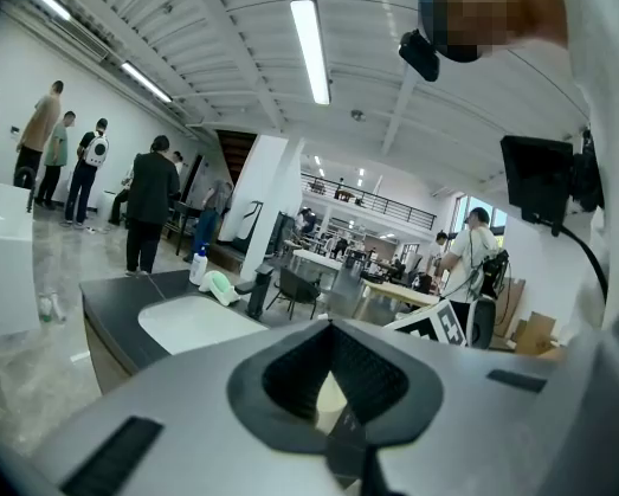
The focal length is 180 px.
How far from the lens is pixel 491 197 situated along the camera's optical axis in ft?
6.789

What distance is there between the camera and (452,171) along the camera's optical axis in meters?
2.208

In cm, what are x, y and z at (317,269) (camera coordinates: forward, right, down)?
(253.3, 11.6, 30.5)

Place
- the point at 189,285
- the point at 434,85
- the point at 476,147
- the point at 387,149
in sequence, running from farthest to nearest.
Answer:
1. the point at 387,149
2. the point at 476,147
3. the point at 434,85
4. the point at 189,285

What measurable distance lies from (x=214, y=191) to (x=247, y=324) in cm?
287.0

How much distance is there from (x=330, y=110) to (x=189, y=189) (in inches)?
161.16

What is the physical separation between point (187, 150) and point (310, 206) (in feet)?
11.628

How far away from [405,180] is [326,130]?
2.285 m

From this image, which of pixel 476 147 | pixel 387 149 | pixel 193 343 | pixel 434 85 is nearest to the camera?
pixel 193 343

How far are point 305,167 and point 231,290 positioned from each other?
4.167m

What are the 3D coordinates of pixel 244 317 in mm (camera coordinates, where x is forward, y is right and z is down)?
(592, -227, 242)

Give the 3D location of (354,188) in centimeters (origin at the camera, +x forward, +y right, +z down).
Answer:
(401.2, 106.2, -141.5)

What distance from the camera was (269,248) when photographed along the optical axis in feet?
11.653

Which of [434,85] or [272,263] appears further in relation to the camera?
[272,263]

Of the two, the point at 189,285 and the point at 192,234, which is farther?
the point at 192,234

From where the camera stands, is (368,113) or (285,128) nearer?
(368,113)

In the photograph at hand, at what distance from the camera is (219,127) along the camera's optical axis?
319.4cm

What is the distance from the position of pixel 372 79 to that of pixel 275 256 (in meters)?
3.443

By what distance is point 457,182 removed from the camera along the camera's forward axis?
2.221m

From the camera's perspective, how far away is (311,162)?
13.343 feet

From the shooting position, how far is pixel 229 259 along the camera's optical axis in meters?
2.996

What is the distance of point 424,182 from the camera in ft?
11.340

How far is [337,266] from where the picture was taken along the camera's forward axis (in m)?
2.536
